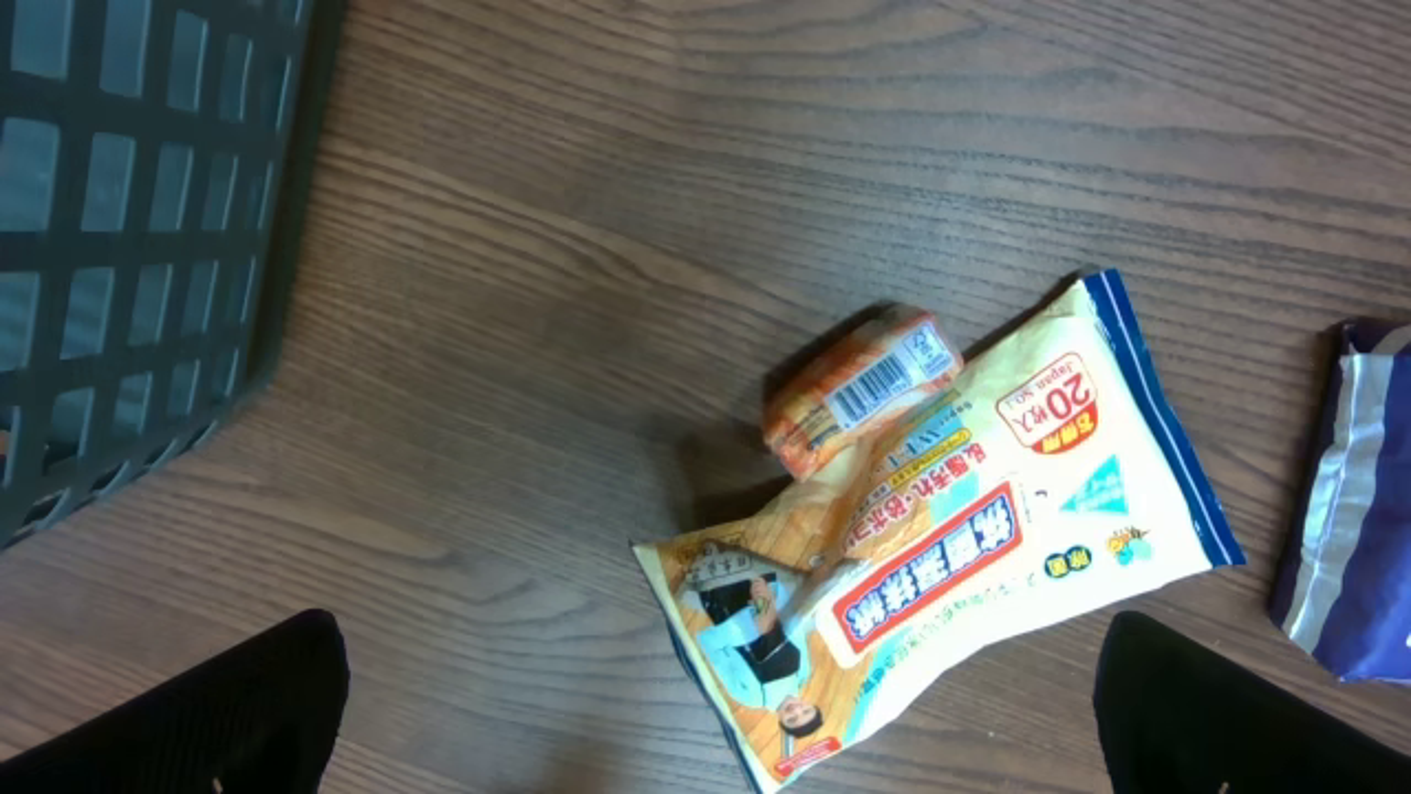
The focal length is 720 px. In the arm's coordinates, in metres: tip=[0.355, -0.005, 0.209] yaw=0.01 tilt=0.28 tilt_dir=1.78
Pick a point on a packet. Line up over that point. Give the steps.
Packet: pixel (973, 528)
Spot straight below the gripper: (736, 387)
Error right in the picture ≈ 0.094 m
Error up in the picture ≈ -0.048 m
Picture right, in the arm's axes = (cos(yaw), sin(yaw)) = (cos(0.01), sin(0.01)) = (1.000, 0.010)
Picture up, in the arm's axes = (-sin(yaw), cos(yaw)) = (-0.010, 1.000)
Move = error right × picture right + error up × picture up = 0.094 × (1.000, 0.010) + (-0.048) × (-0.010, 1.000) = (0.094, -0.047) m
New position = tip + move = (0.355, -0.005) + (0.094, -0.047) = (0.449, -0.052) m
Length of the move = √(0.094² + (-0.047)²) = 0.105 m
Lined up to begin with (within 0.02 m)? 0.105 ≥ 0.02, so no
